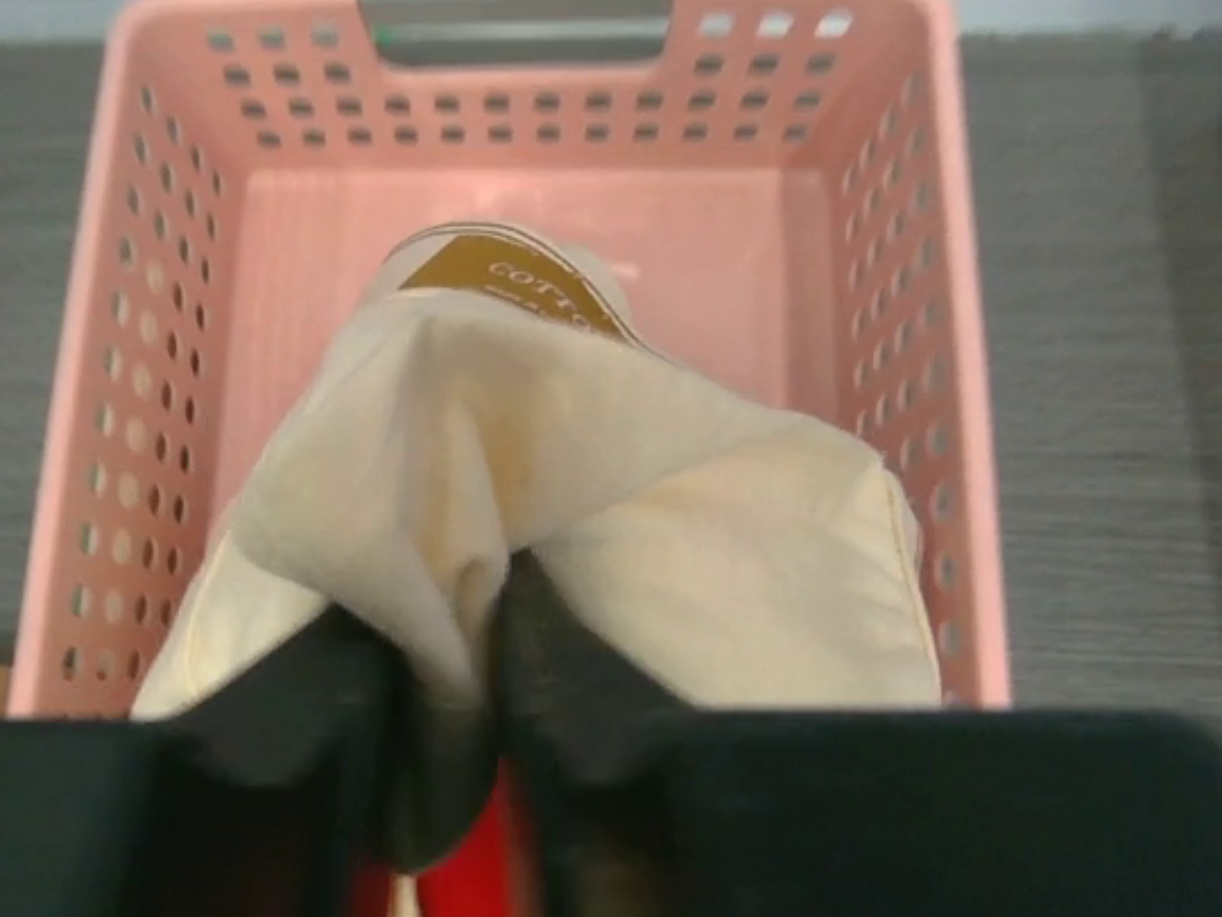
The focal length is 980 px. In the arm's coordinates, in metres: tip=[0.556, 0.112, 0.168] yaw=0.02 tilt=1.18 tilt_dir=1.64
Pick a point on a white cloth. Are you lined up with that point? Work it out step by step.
White cloth: at (489, 433)
Spot straight below the gripper: (448, 563)
Offset right in the image ≈ 0.009 m
Offset up in the image ≈ 0.010 m
Image right, in the arm's axes = (cos(yaw), sin(yaw)) = (cos(0.02), sin(0.02)) = (1.000, 0.020)
Image up, in the arm's axes = (-sin(yaw), cos(yaw)) = (-0.020, 1.000)
Move = offset right · image right + offset up · image up = 0.009 · (1.000, 0.020) + 0.010 · (-0.020, 1.000) = (0.009, 0.010) m
New position = tip + move = (0.556, 0.112) + (0.009, 0.010) = (0.565, 0.122) m
Distance to move = √(0.009² + 0.010²) = 0.013 m
Lined up (within 0.02 m)? 0.013 < 0.02, so yes
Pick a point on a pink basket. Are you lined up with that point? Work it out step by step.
Pink basket: at (743, 159)
Spot straight below the gripper: (448, 563)
Offset right in the image ≈ 0.076 m
Offset up in the image ≈ 0.148 m
Image right, in the arm's axes = (cos(yaw), sin(yaw)) = (cos(0.02), sin(0.02)) = (1.000, 0.020)
Image up, in the arm's axes = (-sin(yaw), cos(yaw)) = (-0.020, 1.000)
Move = offset right · image right + offset up · image up = 0.076 · (1.000, 0.020) + 0.148 · (-0.020, 1.000) = (0.073, 0.150) m
New position = tip + move = (0.556, 0.112) + (0.073, 0.150) = (0.629, 0.262) m
Distance to move = √(0.073² + 0.150²) = 0.167 m
Lined up (within 0.02 m)? 0.167 ≥ 0.02, so no
